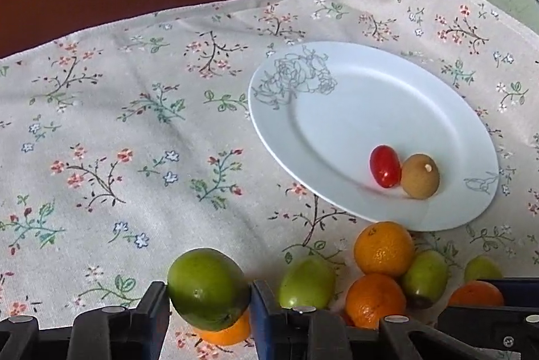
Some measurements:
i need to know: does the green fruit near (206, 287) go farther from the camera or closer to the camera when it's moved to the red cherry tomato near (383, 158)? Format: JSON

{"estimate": "farther"}

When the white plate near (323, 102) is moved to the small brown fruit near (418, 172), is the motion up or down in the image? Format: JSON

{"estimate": "down"}

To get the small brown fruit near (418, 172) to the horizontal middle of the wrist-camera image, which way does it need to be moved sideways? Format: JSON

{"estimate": "left"}

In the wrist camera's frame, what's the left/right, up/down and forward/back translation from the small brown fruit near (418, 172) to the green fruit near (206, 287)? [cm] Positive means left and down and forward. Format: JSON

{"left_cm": 13.2, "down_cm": 4.4, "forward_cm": -10.6}

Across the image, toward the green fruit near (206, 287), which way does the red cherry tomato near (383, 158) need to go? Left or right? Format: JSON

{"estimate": "left"}

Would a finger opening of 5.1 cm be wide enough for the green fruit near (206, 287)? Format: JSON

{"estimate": true}

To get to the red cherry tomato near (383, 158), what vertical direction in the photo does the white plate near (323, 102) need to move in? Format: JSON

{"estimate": "down"}

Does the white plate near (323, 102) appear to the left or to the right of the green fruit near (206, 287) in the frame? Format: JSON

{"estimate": "right"}

